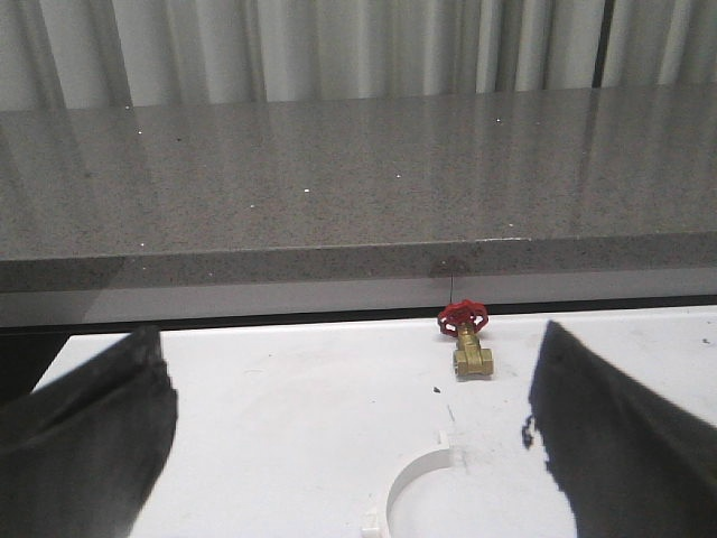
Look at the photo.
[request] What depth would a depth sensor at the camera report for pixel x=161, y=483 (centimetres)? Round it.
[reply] approximately 43cm
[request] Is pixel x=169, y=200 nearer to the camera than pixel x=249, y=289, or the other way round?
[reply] pixel x=249, y=289
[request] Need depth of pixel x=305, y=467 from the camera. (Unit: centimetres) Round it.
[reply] approximately 44cm
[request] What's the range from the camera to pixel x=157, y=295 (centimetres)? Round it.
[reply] approximately 59cm
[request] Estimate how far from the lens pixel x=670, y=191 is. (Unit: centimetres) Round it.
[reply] approximately 65cm
